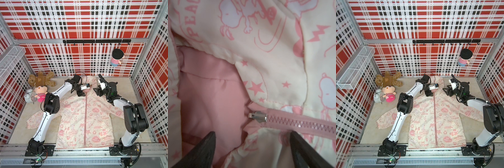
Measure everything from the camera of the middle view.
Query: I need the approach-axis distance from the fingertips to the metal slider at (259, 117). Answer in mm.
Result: Roughly 10 millimeters
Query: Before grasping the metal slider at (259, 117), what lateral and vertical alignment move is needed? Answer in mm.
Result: Right 8 millimeters and up 15 millimeters
